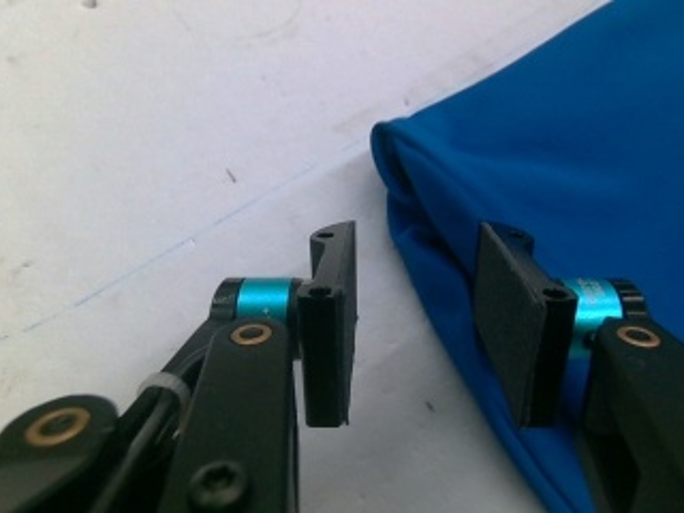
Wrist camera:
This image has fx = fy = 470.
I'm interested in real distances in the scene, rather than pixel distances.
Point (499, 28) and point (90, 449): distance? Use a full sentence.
Point (499, 28) and point (90, 449) sit about 192 millimeters from each other.

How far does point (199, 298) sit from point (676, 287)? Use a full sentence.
Taking depth into account, point (676, 287) and point (199, 298) are 129 millimeters apart.

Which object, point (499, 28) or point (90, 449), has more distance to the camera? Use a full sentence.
Between point (499, 28) and point (90, 449), the one lying at greater depth is point (499, 28).

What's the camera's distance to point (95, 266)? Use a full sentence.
The estimated depth of point (95, 266) from the camera is 132 millimeters.

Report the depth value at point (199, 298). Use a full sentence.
In this image, the depth of point (199, 298) is roughly 128 millimeters.

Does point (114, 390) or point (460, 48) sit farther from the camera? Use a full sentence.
When point (114, 390) and point (460, 48) are compared by camera distance, the farther is point (460, 48).

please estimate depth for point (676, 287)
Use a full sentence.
The camera sees point (676, 287) at a depth of 119 millimeters.

